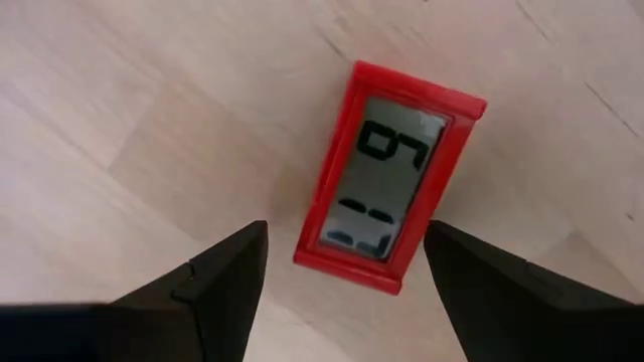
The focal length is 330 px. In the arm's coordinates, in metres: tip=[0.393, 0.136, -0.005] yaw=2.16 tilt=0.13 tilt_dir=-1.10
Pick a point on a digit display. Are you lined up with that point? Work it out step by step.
Digit display: pixel (398, 135)
Where the gripper would land: (352, 233)
Offset right in the image ≈ 0.011 m
Offset up in the image ≈ 0.036 m
Image right, in the arm's axes = (cos(yaw), sin(yaw)) = (cos(2.16), sin(2.16)) = (-0.556, 0.831)
Image up, in the arm's axes = (-sin(yaw), cos(yaw)) = (-0.831, -0.556)
Move = offset right × image right + offset up × image up = 0.011 × (-0.556, 0.831) + 0.036 × (-0.831, -0.556) = (-0.036, -0.011) m
New position = tip + move = (0.393, 0.136) + (-0.036, -0.011) = (0.357, 0.125) m
Distance to move = √((-0.036)² + (-0.011)²) = 0.038 m
Lined up (within 0.02 m)? 0.038 ≥ 0.02, so no
